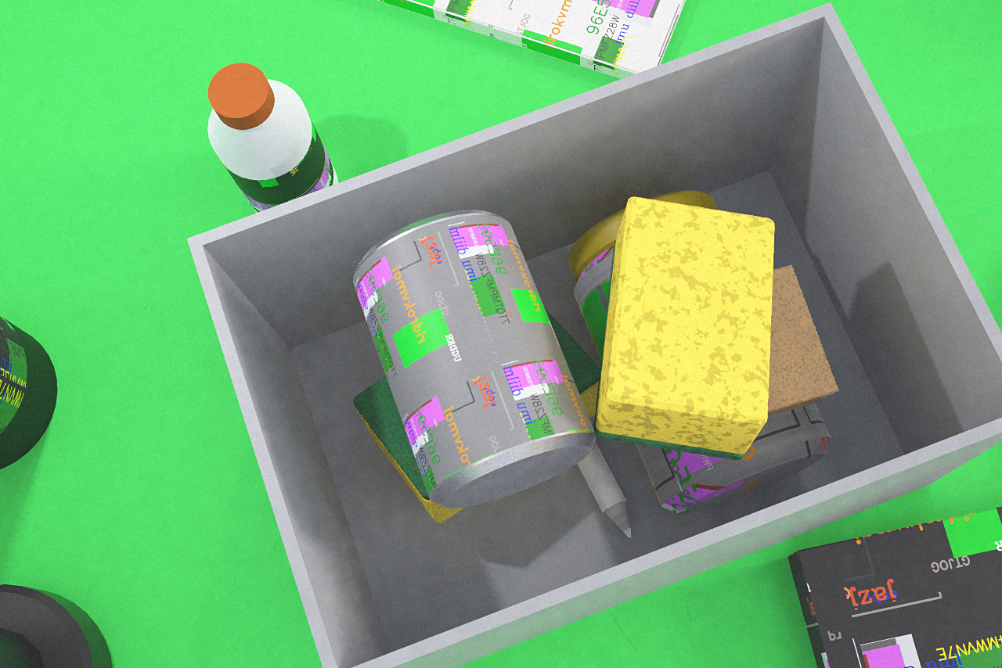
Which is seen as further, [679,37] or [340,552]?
[679,37]

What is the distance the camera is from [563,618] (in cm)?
58.0

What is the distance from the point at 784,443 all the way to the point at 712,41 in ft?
0.902

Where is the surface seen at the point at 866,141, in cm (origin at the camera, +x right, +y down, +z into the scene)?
(16.2, -8.5, 54.8)

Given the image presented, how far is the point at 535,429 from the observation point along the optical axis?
1.590ft

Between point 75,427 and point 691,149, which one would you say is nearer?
point 691,149

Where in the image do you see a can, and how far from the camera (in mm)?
(471, 358), 493 mm

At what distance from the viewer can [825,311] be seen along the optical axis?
0.678 meters

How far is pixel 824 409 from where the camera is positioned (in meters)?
0.663

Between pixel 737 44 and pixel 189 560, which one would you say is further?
pixel 189 560

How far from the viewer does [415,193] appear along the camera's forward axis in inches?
22.05

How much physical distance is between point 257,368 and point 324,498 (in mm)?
89

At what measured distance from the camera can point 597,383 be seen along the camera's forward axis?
0.614 metres

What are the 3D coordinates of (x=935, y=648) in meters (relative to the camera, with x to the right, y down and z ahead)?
(0.212, 0.153, 0.601)

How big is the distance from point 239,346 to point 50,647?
0.212 m

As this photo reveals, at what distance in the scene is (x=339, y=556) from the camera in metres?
0.587

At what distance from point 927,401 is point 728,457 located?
13.2cm

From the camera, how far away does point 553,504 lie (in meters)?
0.658
